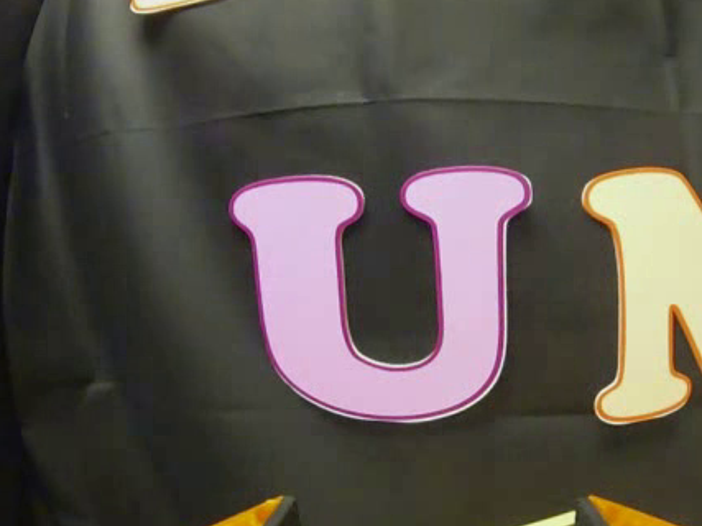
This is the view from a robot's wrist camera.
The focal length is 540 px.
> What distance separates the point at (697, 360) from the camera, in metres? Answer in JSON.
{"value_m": 0.458}
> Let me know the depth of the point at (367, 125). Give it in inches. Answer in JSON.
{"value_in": 19.7}
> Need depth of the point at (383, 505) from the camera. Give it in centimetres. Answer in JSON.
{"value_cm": 54.0}
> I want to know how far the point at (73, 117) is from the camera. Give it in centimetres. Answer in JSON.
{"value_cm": 56.5}
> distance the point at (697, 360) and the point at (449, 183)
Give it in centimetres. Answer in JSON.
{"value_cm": 34.5}
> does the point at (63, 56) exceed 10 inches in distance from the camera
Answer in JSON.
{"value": true}
